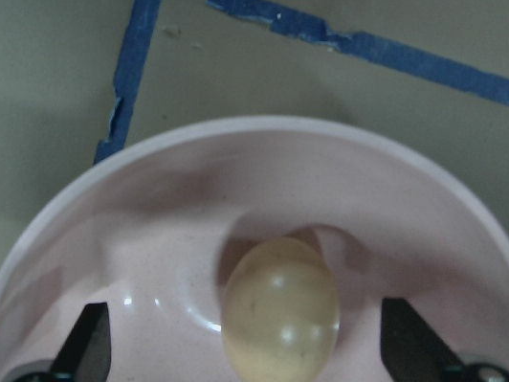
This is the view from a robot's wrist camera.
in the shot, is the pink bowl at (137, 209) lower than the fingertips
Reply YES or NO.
NO.
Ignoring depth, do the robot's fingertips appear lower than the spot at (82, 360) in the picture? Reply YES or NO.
NO.
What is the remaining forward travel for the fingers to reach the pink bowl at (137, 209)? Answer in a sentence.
For the fingertips to be even with the pink bowl at (137, 209), the arm must advance 0.6 centimeters.
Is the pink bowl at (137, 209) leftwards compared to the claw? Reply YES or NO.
YES
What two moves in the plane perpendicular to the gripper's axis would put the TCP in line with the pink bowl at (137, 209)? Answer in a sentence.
The gripper should go 3.8 centimeters to the left and 3.7 centimeters up.
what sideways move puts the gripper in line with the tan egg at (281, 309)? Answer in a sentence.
For the fingers to line up with the tan egg at (281, 309), the hand should shift 1.3 centimeters to the right.
